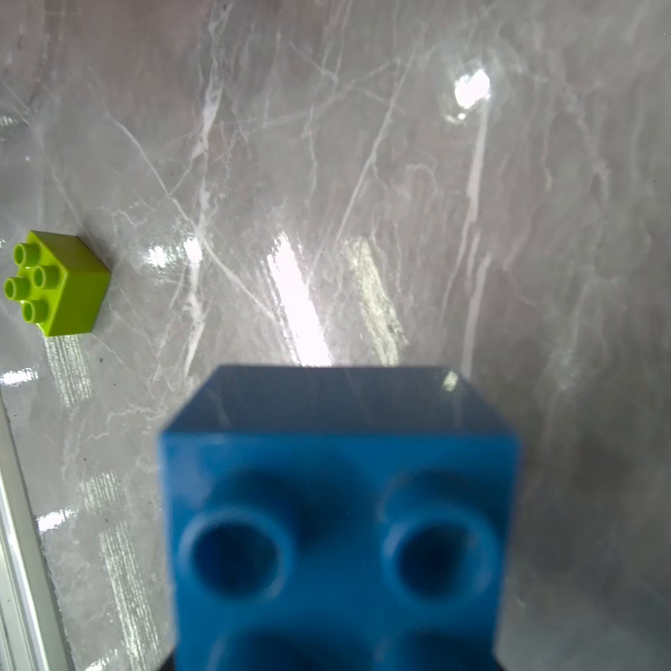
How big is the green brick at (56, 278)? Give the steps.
Real span ≈ 4.1 cm
Edge pixels: (40, 328), (71, 235)
Span in pixels = sqrt((71 - 40)^2 + (328 - 235)^2) = 98 px
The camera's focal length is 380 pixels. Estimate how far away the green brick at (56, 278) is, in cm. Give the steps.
Depth = focal length * real span / span in pixels = 380 * 4.1 / 98 = 15.9 cm
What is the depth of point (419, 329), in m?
0.11
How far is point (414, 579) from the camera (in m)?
0.05
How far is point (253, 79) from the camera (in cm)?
12.9
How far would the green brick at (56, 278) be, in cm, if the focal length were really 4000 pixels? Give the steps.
Depth = focal length * real span / span in pixels = 4000 * 4.1 / 98 = 167.3 cm
